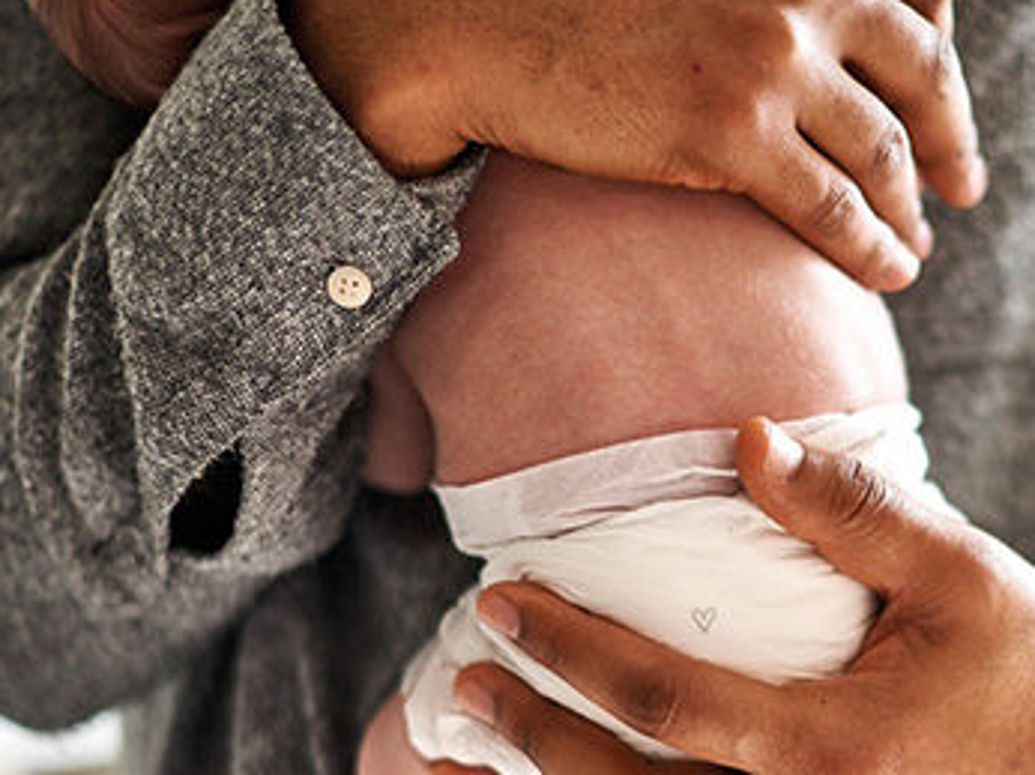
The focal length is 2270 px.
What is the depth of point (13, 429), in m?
0.516
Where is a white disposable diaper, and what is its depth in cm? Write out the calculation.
Position in the image: (650, 573)
Edge pixels: (405, 674), (925, 471)
Span in pixels = √((925 − 405)² + (674 − 471)²) = 558 px
Physical span ≈ 13.0 cm
Depth = focal length × physical span / span in pixels = 2270 × 13.0 / 558 = 52.9 cm
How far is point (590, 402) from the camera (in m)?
0.532
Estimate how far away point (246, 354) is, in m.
0.490
